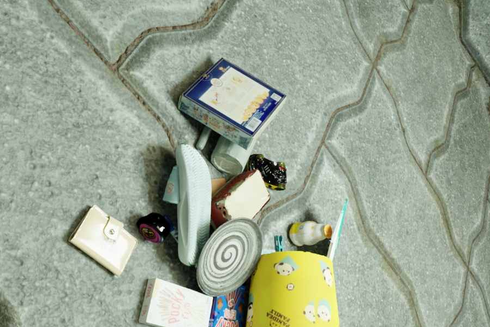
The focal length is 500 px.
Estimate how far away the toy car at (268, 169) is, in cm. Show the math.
Endpoints: (245, 166), (286, 182)
True span ≈ 10.8 cm
Apparent span = √((286 - 245)² + (182 - 166)²) = 44 px
Depth = focal length · true span / apparent span = 500 · 10.8 / 44 = 122.7 cm
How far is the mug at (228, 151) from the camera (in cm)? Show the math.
Endpoints: (196, 142), (246, 161)
True span ≈ 12.2 cm
Apparent span = √((246 - 196)² + (161 - 142)²) = 53 px
Depth = focal length · true span / apparent span = 500 · 12.2 / 53 = 115.1 cm
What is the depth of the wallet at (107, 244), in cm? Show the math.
Endpoints: (80, 222), (130, 257)
True span ≈ 10.9 cm
Apparent span = √((130 - 80)² + (257 - 222)²) = 61 px
Depth = focal length · true span / apparent span = 500 · 10.9 / 61 = 89.3 cm
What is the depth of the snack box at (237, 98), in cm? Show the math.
Endpoints: (194, 82), (267, 125)
True span ≈ 18.9 cm
Apparent span = √((267 - 194)² + (125 - 82)²) = 85 px
Depth = focal length · true span / apparent span = 500 · 18.9 / 85 = 111.2 cm
